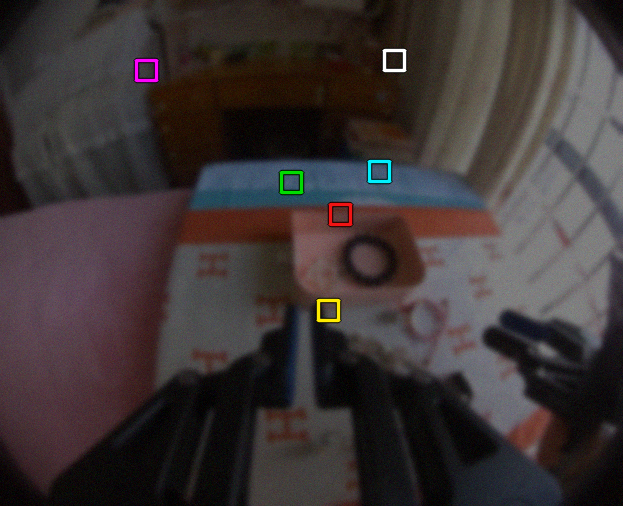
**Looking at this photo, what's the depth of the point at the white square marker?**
Around 89.7 cm

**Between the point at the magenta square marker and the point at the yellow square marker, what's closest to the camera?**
The point at the yellow square marker

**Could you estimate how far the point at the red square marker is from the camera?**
Around 35.1 cm

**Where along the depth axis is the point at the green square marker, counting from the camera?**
Around 46.1 cm

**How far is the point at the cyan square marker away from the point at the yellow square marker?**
Around 34.8 cm

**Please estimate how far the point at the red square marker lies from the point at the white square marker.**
Around 112.4 cm

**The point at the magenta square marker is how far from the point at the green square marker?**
Around 115.1 cm

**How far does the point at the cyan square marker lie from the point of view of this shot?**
Around 50.6 cm

